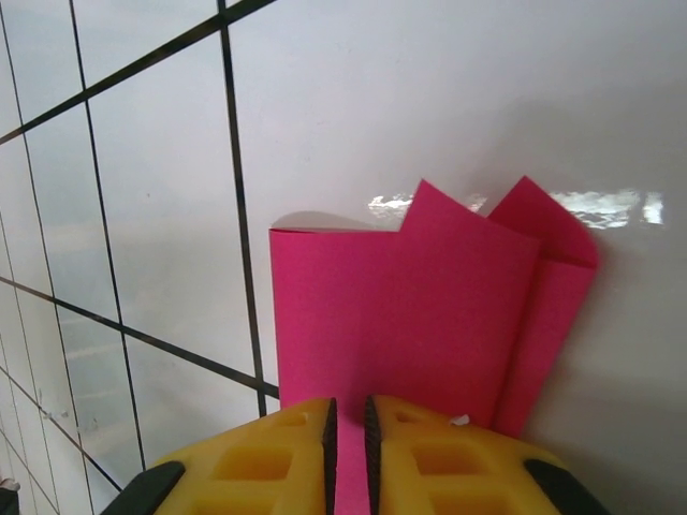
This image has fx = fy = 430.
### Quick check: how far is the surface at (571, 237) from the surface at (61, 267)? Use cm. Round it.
26 cm

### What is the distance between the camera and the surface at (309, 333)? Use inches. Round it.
4 in

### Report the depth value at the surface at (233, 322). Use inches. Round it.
5 in

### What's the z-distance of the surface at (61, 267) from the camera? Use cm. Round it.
23 cm

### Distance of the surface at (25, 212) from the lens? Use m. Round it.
0.26 m

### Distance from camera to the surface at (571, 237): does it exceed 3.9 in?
no

